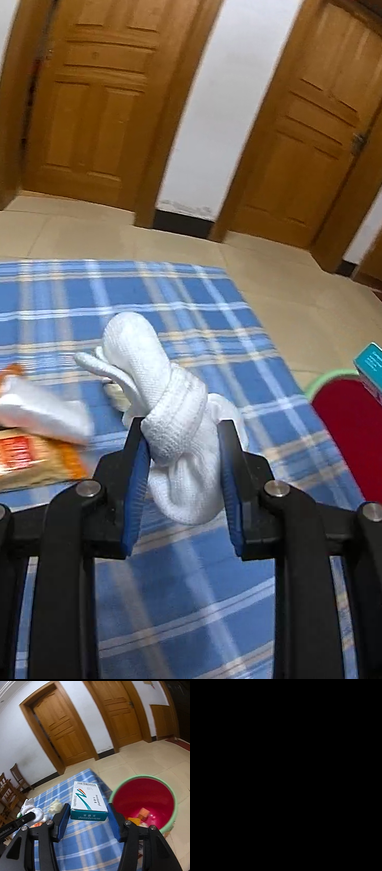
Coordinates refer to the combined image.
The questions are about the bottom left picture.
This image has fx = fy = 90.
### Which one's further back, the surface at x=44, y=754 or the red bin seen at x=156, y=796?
surface at x=44, y=754

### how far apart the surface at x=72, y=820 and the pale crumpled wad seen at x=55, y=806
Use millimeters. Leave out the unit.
81

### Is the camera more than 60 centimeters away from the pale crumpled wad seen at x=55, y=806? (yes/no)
no

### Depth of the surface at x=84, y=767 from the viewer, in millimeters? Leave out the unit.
1829

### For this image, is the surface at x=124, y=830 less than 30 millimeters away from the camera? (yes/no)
no

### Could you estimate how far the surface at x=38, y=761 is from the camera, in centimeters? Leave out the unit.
176.9

